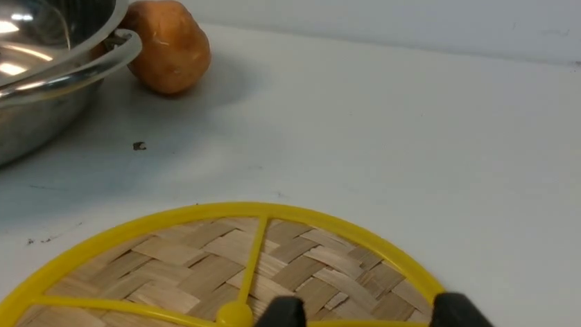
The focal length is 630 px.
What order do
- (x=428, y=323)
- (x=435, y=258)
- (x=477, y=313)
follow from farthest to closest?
(x=435, y=258), (x=428, y=323), (x=477, y=313)

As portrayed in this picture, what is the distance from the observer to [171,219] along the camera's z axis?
1.198ft

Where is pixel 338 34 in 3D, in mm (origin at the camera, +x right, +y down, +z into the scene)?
(46, -123, 601)

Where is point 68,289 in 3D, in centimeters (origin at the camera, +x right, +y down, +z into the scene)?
(-10.7, 6.2, 31.7)

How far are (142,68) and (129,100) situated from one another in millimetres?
35

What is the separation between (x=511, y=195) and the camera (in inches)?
15.89

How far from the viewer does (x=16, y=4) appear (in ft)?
1.76

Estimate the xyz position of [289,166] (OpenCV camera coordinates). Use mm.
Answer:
(-1, 2, 425)

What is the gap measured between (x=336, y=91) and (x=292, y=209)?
17.2 cm

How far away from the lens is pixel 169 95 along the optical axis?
1.649 feet

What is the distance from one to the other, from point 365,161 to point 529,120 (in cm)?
15.0

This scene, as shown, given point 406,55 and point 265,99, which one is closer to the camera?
point 265,99

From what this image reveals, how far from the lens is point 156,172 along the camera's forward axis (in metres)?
0.42

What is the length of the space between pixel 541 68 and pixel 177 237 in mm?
385

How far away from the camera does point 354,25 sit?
59.3 centimetres

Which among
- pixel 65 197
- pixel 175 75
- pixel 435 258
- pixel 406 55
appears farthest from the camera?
pixel 406 55

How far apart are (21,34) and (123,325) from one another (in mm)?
336

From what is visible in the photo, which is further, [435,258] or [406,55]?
[406,55]

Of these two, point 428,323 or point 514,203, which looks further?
point 514,203

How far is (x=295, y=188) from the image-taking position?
15.96 inches

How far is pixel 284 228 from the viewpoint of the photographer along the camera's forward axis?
35.6 centimetres

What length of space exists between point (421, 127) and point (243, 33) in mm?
219

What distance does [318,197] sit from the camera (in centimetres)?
39.9
